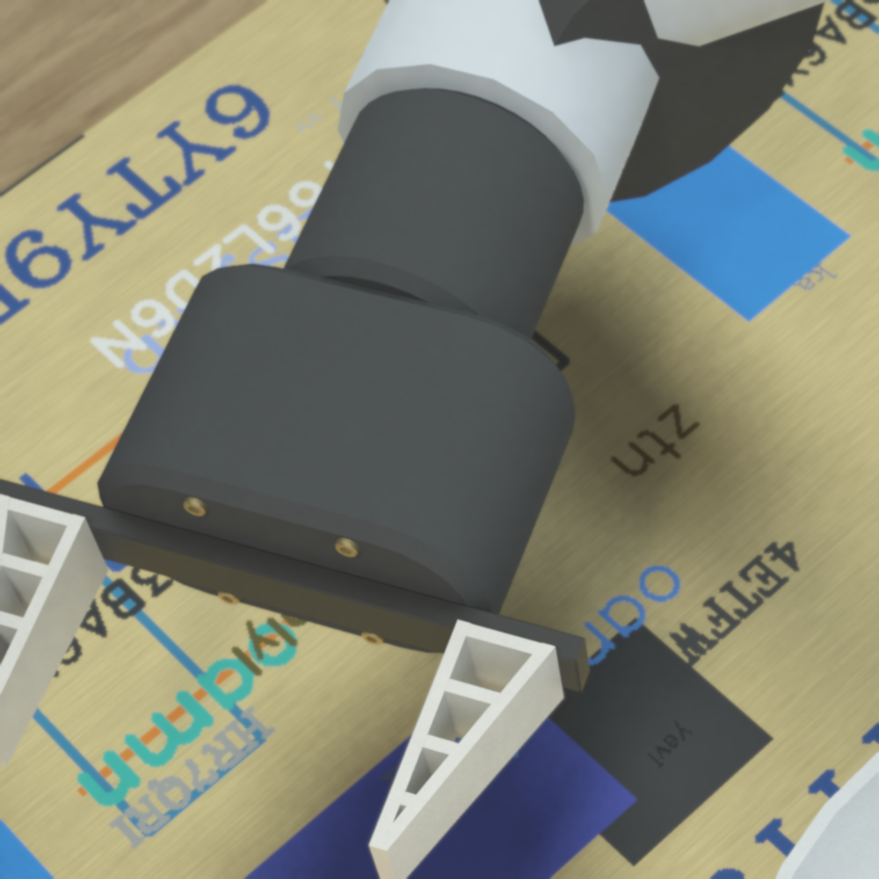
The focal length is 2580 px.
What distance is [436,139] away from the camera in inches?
22.24

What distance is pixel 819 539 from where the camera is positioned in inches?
25.96

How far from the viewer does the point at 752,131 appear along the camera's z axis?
28.91 inches

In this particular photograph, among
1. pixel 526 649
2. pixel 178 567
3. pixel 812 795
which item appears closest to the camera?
pixel 526 649

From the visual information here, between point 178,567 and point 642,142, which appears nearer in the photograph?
point 178,567

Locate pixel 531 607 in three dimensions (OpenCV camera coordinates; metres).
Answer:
(0.023, 0.043, 0.656)

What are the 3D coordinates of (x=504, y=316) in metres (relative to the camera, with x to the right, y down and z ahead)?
(0.014, -0.026, 0.558)

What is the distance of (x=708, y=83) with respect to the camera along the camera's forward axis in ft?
2.029

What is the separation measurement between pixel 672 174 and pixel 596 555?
0.100 metres

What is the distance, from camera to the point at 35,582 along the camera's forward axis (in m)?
0.541

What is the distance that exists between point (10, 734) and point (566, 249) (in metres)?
0.165

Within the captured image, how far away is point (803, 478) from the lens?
670 mm

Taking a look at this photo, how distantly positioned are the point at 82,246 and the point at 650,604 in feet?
0.653

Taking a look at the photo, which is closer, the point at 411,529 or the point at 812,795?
the point at 411,529

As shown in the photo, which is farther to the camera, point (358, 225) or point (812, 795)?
point (812, 795)

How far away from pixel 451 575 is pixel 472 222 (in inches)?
3.26

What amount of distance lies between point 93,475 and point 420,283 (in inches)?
6.80

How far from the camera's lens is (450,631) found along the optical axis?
20.67 inches

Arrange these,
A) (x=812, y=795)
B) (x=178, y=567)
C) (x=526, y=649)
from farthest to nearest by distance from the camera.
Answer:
(x=812, y=795), (x=178, y=567), (x=526, y=649)

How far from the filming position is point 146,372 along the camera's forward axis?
707 millimetres

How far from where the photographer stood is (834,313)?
0.697 metres

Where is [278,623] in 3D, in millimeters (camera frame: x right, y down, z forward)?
(-41, 47, 660)

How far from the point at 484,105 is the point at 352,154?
0.031 metres
